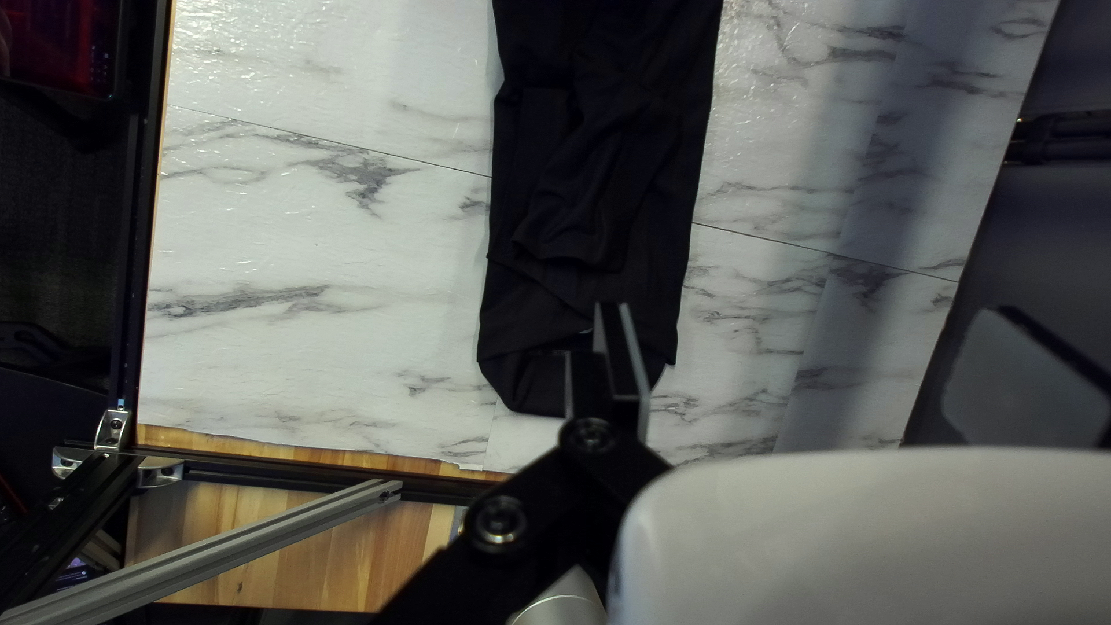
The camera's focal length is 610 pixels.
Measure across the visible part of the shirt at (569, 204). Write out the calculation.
Real size ≈ 18.9 cm
Endpoints: (490, 201), (692, 210)
Size in the image = √((692 − 490)² + (210 − 201)²) = 202 px
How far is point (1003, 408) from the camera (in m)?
0.13
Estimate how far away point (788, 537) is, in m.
0.07
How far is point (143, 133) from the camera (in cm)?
48.0
